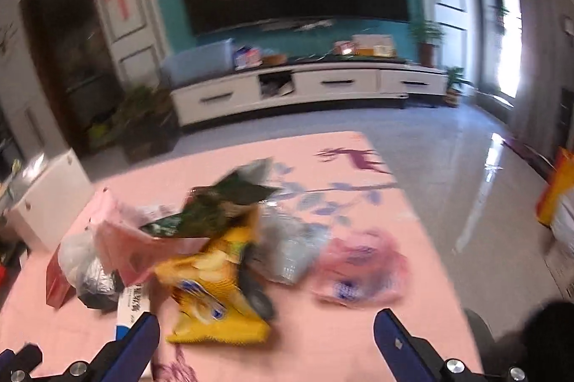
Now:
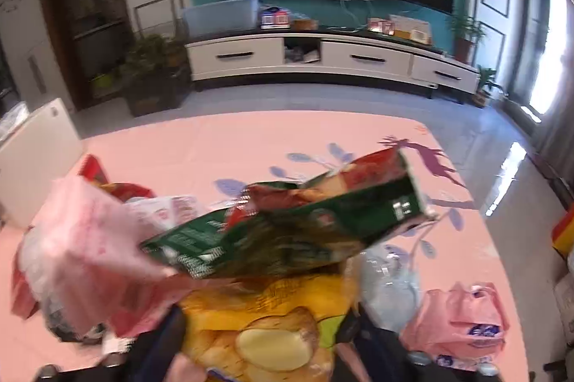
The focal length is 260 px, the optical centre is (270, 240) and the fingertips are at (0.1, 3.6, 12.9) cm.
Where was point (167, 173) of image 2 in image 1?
[160, 197]
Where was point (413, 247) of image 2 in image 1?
[333, 222]
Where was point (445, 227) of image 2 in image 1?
[364, 205]
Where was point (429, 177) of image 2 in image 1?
[353, 172]
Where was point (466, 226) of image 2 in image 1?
[385, 201]
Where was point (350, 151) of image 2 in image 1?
[291, 165]
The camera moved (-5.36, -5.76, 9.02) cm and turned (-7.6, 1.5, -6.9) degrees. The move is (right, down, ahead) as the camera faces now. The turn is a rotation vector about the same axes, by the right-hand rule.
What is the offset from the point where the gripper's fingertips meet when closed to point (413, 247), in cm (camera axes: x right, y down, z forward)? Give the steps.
In image 1: (333, 222)
Lens distortion: too large to triangulate
Estimated depth ≈ 19.5 cm
Right of the camera ≈ 12.1 cm
Down from the camera ≈ 0.6 cm
From the fingertips = (right, down, depth) − fingertips = (12.1, 0.6, 19.5) − (0.1, 3.6, 12.9) = (12.0, -3.0, 6.6) cm
Is that point where the fingertips would close? no
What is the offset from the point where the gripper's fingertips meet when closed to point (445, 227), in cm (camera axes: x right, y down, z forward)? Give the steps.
In image 1: (364, 205)
Lens distortion: too large to triangulate
Estimated depth ≈ 20.5 cm
Right of the camera ≈ 16.6 cm
Down from the camera ≈ -1.2 cm
From the fingertips = (right, down, depth) − fingertips = (16.6, -1.2, 20.5) − (0.1, 3.6, 12.9) = (16.5, -4.8, 7.6) cm
Is that point where the fingertips would close? no
